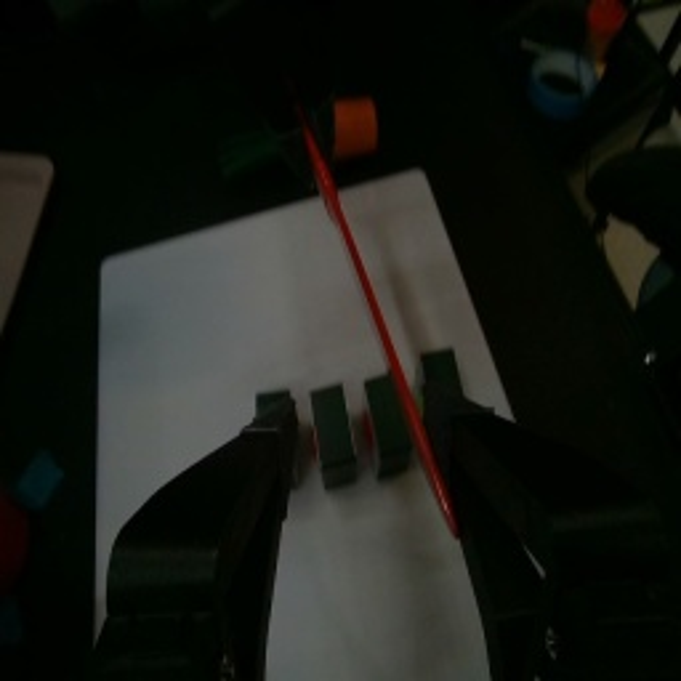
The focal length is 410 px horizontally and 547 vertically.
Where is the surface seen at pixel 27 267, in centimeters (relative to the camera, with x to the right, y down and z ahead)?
(-23.8, -4.6, 30.9)

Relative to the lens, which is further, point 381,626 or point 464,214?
point 464,214

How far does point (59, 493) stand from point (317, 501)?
0.521ft

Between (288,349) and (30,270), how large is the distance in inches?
8.17

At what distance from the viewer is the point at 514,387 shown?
0.263 metres

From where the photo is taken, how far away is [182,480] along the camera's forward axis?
0.292 ft

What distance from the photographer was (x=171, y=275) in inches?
11.84

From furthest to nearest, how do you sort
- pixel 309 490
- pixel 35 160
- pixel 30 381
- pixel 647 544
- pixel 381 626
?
pixel 35 160
pixel 30 381
pixel 309 490
pixel 381 626
pixel 647 544

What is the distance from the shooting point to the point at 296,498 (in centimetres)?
24.3

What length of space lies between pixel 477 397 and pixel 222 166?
0.735 ft

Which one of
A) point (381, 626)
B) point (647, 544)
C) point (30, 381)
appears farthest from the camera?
point (30, 381)

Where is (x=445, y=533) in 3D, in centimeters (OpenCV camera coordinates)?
(5.9, 7.9, 23.3)

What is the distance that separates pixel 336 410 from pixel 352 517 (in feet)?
0.166

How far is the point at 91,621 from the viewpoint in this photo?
0.223 m

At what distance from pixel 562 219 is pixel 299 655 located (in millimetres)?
286

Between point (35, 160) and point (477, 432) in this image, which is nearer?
point (477, 432)

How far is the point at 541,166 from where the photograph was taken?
0.326 m

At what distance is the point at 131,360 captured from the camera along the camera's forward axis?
27.8 cm

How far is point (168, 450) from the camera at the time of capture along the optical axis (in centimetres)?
25.5

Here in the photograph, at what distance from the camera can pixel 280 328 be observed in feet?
0.927

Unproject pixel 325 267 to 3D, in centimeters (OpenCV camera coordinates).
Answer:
(-1.1, -4.4, 29.9)

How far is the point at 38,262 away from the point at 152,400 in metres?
0.138

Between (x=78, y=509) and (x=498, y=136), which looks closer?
(x=78, y=509)
